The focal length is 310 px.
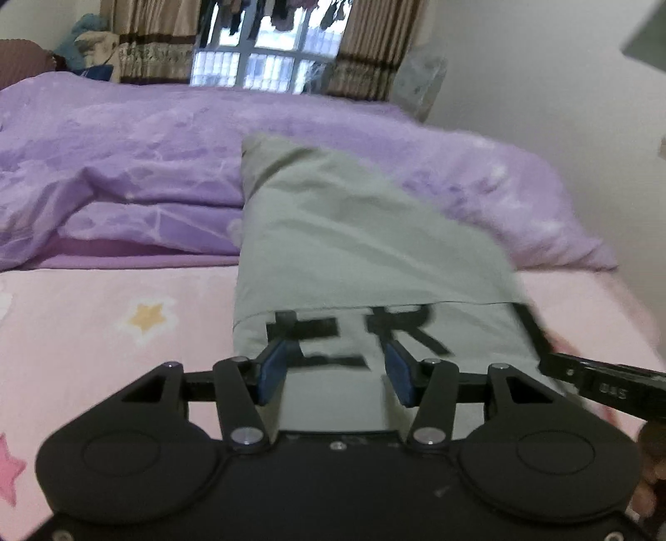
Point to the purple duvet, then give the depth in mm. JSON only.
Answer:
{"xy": [125, 167], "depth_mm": 258}

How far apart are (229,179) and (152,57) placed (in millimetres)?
1980

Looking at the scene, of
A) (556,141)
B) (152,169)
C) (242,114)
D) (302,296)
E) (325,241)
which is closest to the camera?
(302,296)

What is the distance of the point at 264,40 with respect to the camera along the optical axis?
8.826ft

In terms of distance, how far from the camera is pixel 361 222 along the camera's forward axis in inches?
9.47

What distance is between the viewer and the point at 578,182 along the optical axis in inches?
40.47

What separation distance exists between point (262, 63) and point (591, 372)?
390.5 cm

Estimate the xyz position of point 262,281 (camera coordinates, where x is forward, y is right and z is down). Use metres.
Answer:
(0.187, -0.048, 0.006)

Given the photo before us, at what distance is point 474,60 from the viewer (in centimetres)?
152.0

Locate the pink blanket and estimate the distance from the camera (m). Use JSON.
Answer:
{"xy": [104, 325], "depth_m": 0.187}

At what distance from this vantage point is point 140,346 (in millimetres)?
184

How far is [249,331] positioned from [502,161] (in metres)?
0.632

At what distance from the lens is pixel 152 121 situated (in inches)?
15.08

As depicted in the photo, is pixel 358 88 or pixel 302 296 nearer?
pixel 302 296

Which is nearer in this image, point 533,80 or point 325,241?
point 325,241

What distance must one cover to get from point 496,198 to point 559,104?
117.3cm

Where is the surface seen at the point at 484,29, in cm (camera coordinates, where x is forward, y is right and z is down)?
(136.2, 94.2, -157.2)

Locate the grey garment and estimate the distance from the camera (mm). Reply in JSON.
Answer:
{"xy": [354, 246], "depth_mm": 223}

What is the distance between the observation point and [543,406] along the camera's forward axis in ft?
0.198

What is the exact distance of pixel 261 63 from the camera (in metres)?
2.933
